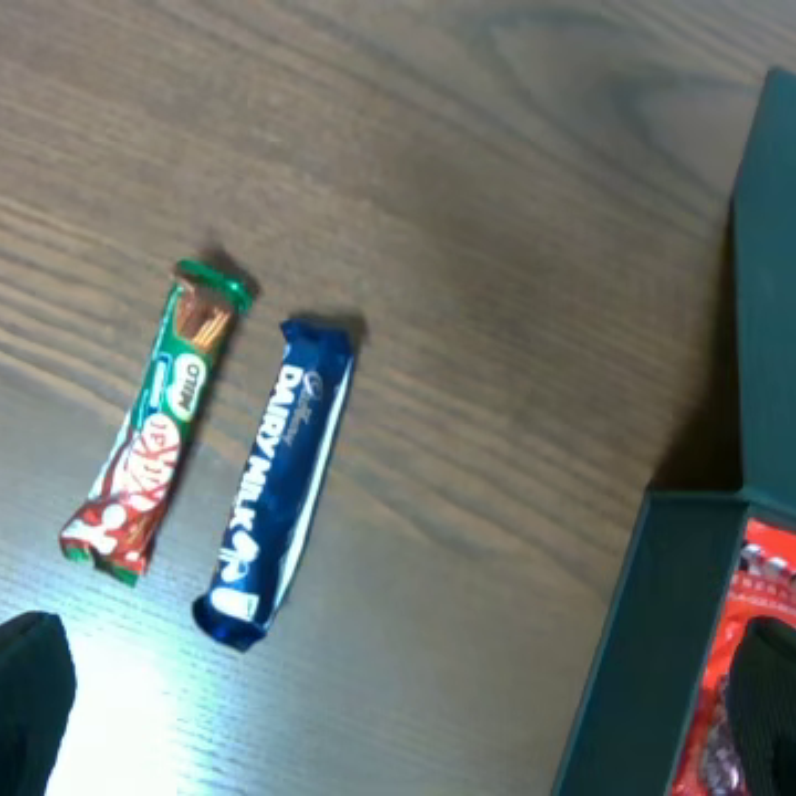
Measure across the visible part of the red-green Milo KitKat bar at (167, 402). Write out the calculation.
Real span ≈ 13.6 cm
Endpoints: (96, 565), (223, 275)
Span in the image = √((223 − 96)² + (565 − 275)²) = 317 px
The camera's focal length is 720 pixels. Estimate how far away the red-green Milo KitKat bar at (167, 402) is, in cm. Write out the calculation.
Distance from the camera = focal length × real span / span in the image = 720 × 13.6 / 317 = 30.9 cm
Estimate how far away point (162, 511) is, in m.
0.313
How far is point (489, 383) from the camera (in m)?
0.348
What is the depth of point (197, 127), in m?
0.346
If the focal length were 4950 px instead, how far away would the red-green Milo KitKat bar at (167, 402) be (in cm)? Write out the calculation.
Distance from the camera = focal length × real span / span in the image = 4950 × 13.6 / 317 = 212.4 cm
